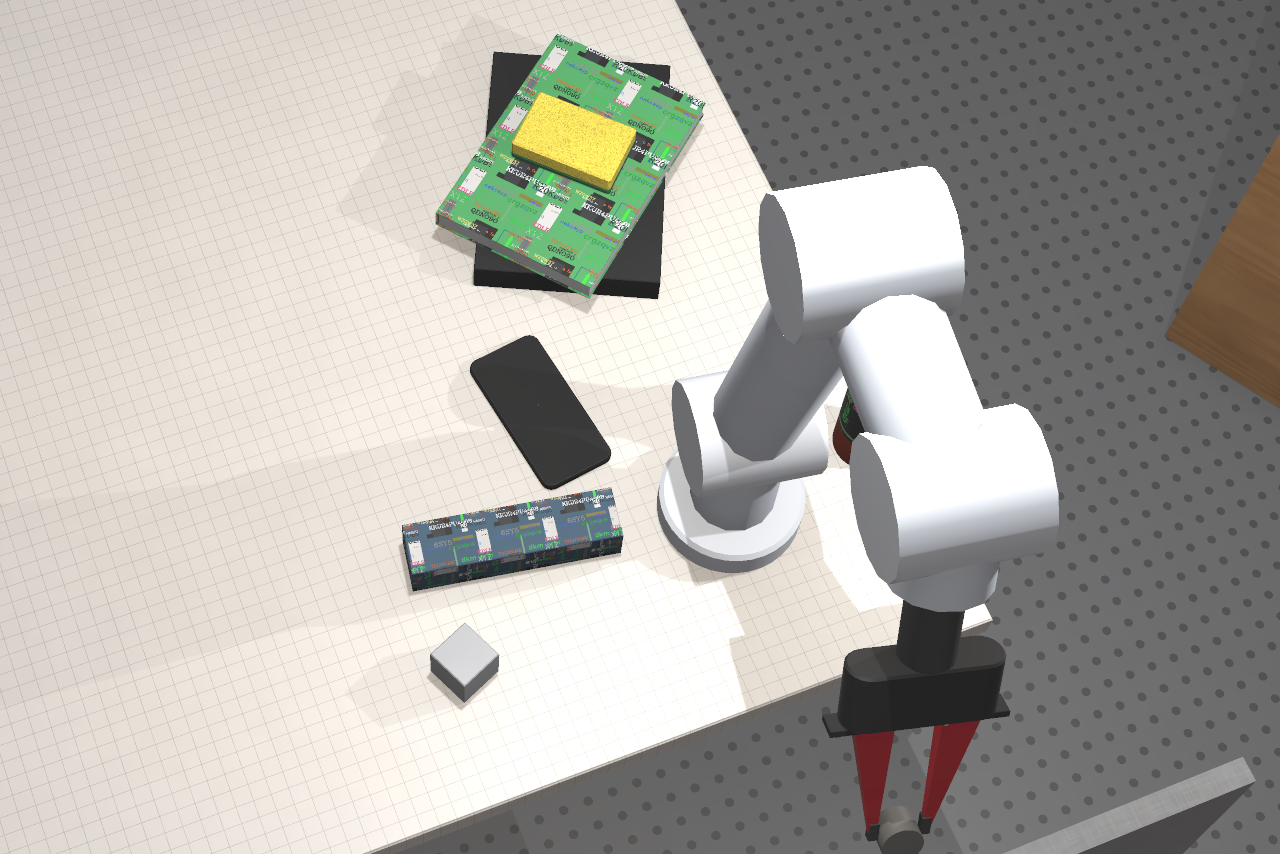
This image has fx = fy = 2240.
Need to know the nearer one: the phone at (540, 412) or the cylinder at (899, 832).

The cylinder.

Could you tell me the width of the book at (556, 206) (feet)?

0.6 ft.

Estimate the box at (512, 539)'s real width, not how big it looks in the image. Give it in feet.

0.2 ft.

How long is the box at (512, 539) from one end to the other (feet)?

0.6 ft.

Verify: width of the phone at (540, 412) > 0.13 ft?

Yes.

